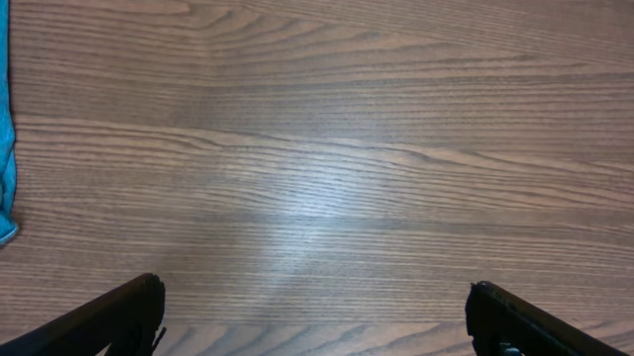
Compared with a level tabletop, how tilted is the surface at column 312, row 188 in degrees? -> 0
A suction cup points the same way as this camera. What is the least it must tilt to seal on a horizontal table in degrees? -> 15
